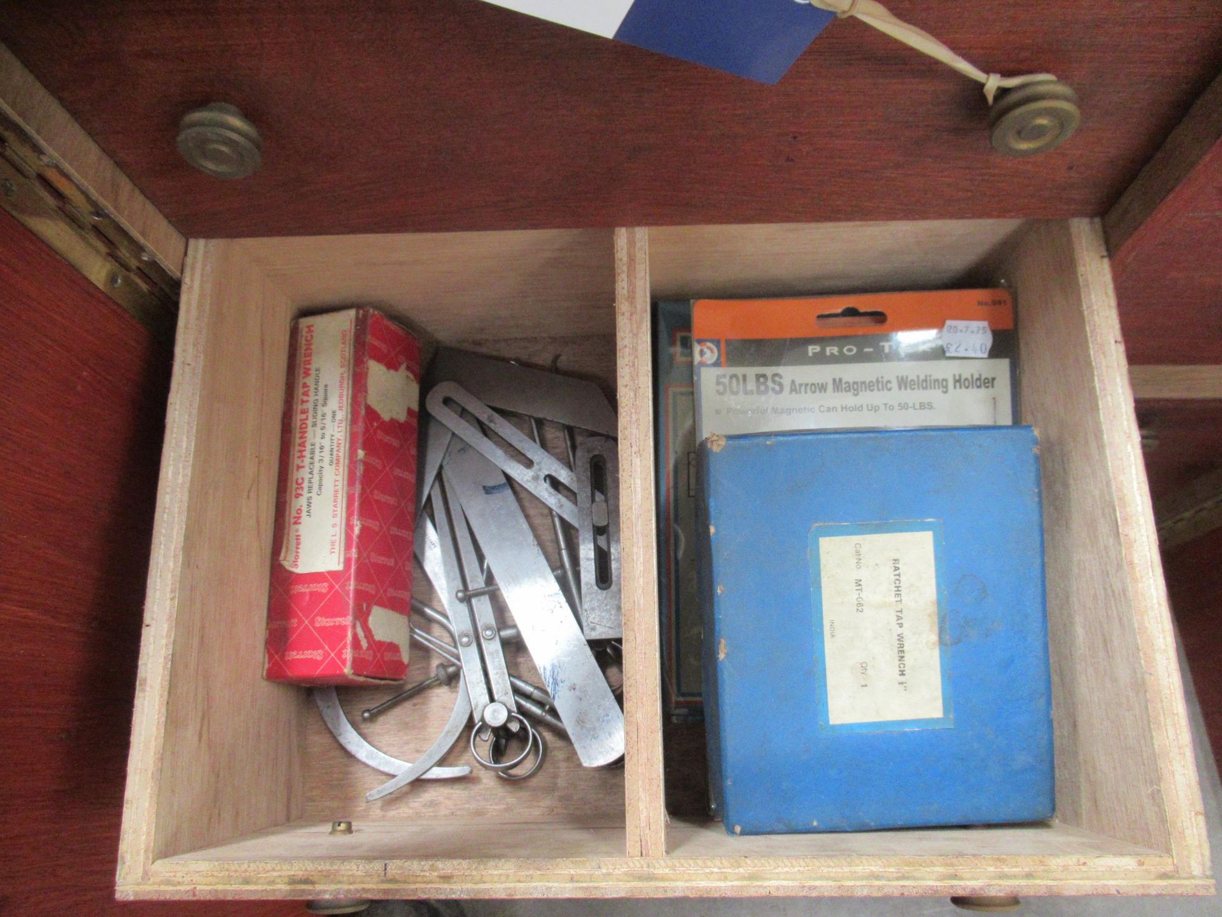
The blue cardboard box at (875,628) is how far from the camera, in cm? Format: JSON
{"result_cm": 43}
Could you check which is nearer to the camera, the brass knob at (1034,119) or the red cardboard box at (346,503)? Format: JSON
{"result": "brass knob"}
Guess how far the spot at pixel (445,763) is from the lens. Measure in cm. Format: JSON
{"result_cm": 53}
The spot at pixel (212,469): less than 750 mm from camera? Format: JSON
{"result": true}
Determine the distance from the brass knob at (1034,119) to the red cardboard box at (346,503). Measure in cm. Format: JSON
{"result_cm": 32}
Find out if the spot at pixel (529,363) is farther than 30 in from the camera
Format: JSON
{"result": false}
